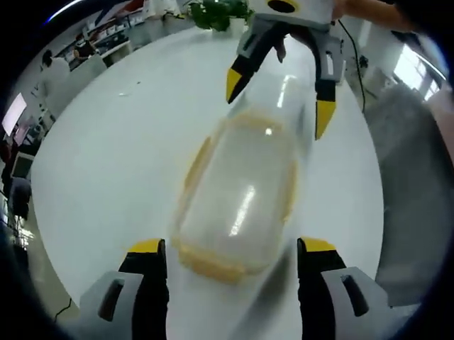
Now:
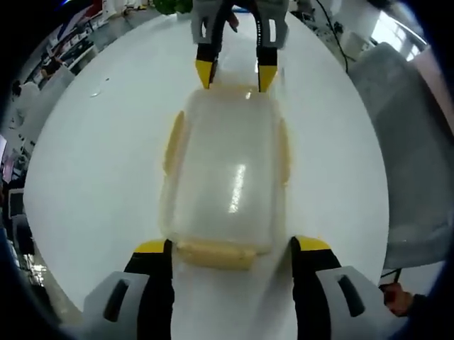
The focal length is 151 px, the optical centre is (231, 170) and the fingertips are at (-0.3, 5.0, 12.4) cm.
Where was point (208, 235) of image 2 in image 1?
[209, 247]
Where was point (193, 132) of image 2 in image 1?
[215, 155]
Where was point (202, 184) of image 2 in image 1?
[214, 202]
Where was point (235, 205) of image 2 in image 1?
[237, 226]
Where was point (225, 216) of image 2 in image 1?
[227, 234]
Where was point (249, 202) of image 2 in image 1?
[250, 226]
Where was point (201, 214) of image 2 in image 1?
[208, 227]
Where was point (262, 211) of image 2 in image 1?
[259, 235]
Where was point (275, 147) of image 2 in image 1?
[283, 182]
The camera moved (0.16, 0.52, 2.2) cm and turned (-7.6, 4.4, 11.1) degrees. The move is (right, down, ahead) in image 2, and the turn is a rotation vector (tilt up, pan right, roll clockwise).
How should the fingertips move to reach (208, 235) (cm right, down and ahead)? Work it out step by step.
Same point in image 1: (209, 247)
Lens distortion: small
With the camera's turn undone = (209, 247) rotated by (7.6, -4.4, -11.1) degrees = (211, 228)
Disparity in y = 228 - 235 = -7 px, too small to triangulate
Depth ≈ 12.3 cm
Right of the camera ≈ -2.0 cm
Down from the camera ≈ 5.8 cm
Offset = (right, down, depth) - fingertips = (-2.0, 5.8, 12.3) - (-0.3, 5.0, 12.4) = (-1.7, 0.8, -0.1) cm
If I closed now, would that point be between the fingertips? yes
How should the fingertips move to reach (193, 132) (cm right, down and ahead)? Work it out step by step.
Same point in image 1: (215, 155)
Lens distortion: small
With the camera's turn undone = (215, 155) rotated by (7.6, -4.4, -11.1) degrees = (198, 139)
Disparity in y = 139 - 132 = 7 px, too small to triangulate
Depth ≈ 16.0 cm
Right of the camera ≈ -4.2 cm
Down from the camera ≈ -4.2 cm
Offset = (right, down, depth) - fingertips = (-4.2, -4.2, 16.0) - (-0.3, 5.0, 12.4) = (-3.9, -9.2, 3.6) cm
If I closed now, would that point be between the fingertips? no
